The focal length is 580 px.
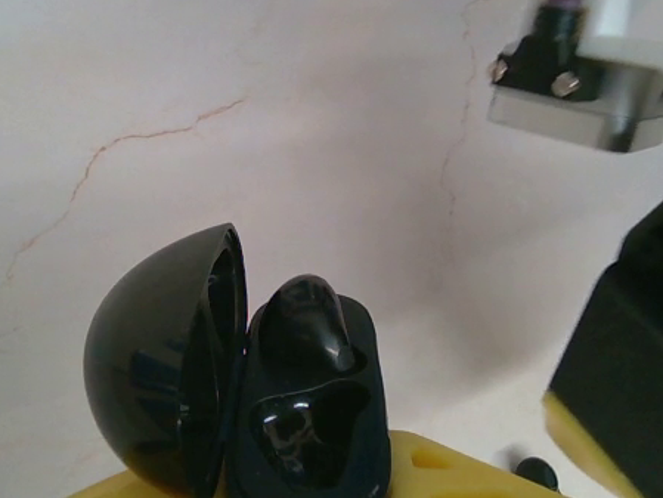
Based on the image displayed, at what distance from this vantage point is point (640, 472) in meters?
0.141

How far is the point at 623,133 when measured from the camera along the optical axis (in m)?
0.147

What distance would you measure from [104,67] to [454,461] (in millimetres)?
232

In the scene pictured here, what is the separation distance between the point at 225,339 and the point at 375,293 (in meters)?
0.163

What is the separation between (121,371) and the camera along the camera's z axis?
0.063 m

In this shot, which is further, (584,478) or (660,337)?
(584,478)

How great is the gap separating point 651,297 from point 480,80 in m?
0.222

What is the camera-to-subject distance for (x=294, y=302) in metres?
0.083

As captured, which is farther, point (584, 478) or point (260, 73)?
point (260, 73)

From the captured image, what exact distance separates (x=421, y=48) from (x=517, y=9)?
3.70 inches

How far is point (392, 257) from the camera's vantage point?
0.252 m

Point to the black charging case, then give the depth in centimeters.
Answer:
(310, 479), 6.8 centimeters

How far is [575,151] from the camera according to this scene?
0.327m

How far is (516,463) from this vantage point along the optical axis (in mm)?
228

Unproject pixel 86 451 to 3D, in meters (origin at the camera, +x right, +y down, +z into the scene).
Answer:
(-0.077, 0.064, 0.179)

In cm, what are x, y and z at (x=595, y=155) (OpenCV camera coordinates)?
(14.8, -5.2, 33.1)

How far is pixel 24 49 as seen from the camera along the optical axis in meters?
0.238

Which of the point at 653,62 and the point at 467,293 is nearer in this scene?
the point at 653,62
